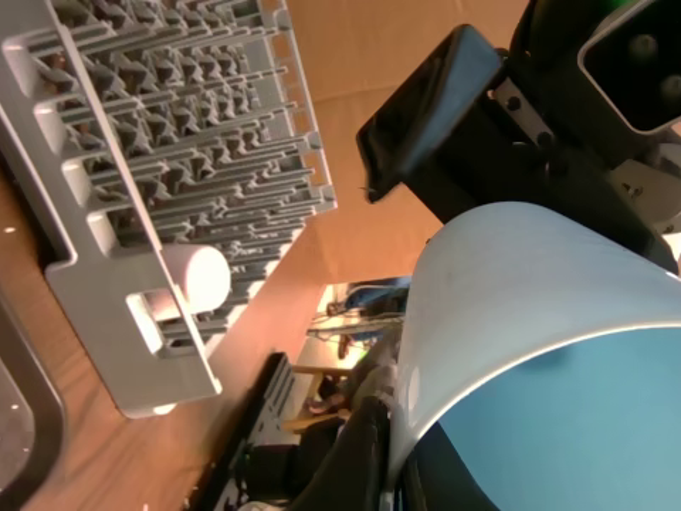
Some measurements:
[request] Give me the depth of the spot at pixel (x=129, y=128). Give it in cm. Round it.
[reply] 47 centimetres
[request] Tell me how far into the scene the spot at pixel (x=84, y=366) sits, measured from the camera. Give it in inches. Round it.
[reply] 16 inches
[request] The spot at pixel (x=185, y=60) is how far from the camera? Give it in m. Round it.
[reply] 0.58 metres
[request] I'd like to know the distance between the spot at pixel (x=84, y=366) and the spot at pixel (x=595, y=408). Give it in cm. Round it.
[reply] 41 centimetres
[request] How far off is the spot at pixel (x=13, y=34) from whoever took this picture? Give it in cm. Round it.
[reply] 31 centimetres
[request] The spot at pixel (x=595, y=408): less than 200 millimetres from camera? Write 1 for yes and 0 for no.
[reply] 1
